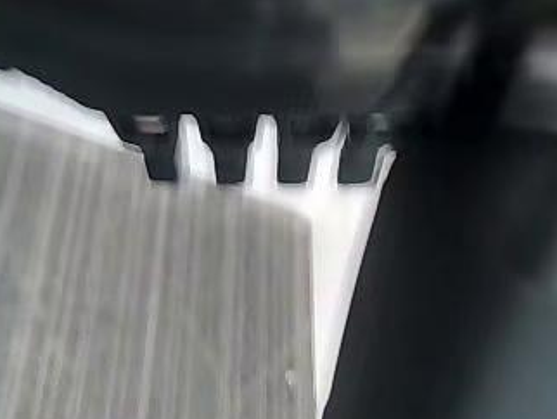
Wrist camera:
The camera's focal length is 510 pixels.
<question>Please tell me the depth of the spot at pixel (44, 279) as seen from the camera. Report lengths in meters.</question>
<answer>0.64 meters</answer>
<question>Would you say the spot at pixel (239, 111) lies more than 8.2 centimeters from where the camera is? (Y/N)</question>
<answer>N</answer>
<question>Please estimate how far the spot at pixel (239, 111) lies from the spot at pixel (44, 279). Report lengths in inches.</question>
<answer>26 inches</answer>
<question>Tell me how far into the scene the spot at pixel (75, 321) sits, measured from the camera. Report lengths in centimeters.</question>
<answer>63 centimeters</answer>
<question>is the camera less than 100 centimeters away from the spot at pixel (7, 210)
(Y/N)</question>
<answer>Y</answer>
